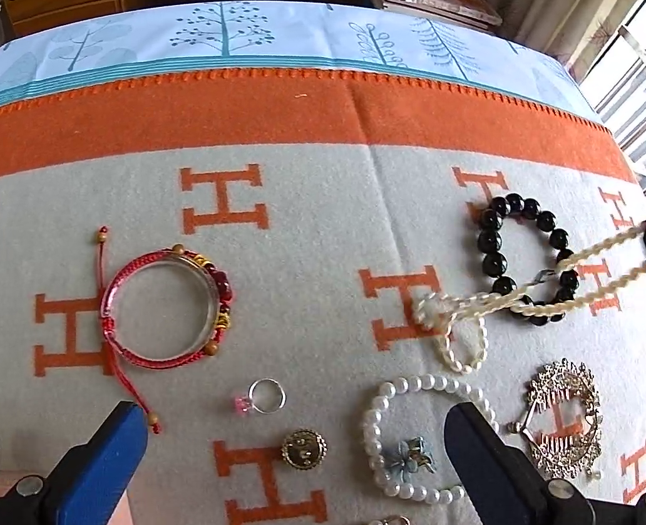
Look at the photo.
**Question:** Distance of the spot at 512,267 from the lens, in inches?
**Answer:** 8.9 inches

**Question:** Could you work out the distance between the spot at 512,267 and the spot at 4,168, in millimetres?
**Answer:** 339 millimetres

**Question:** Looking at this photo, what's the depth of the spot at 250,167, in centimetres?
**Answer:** 21.5 centimetres

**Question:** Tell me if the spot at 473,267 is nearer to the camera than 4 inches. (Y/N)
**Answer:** N

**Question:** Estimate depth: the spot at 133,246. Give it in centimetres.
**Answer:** 18.3 centimetres

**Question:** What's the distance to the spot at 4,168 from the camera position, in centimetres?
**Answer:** 18.5 centimetres

